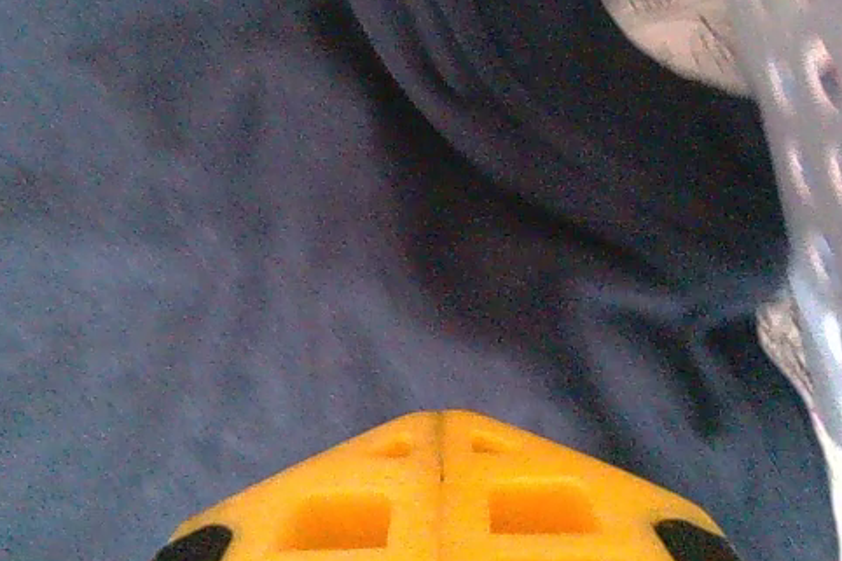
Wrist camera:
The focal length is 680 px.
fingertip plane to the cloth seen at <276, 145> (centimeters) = 5.7
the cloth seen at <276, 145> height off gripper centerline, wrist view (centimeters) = up by 2.1
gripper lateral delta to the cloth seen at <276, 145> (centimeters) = left by 3.2
